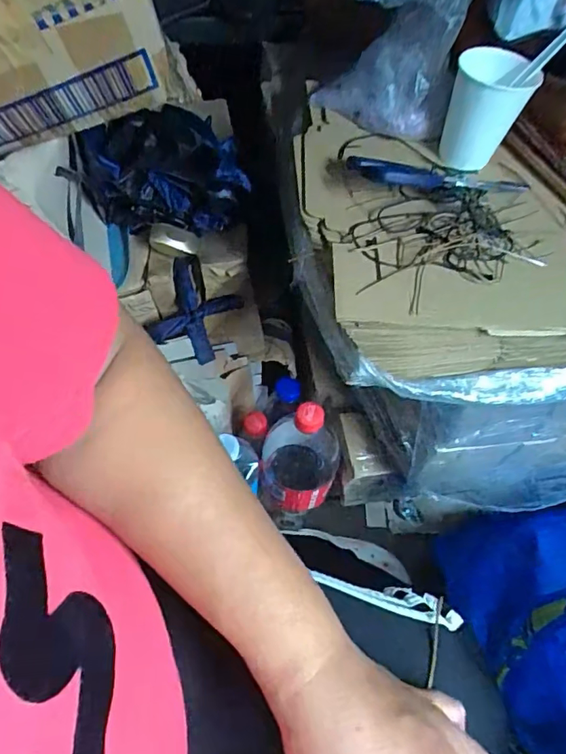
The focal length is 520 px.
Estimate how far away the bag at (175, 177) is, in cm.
54.0
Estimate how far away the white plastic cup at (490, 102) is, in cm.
48.1
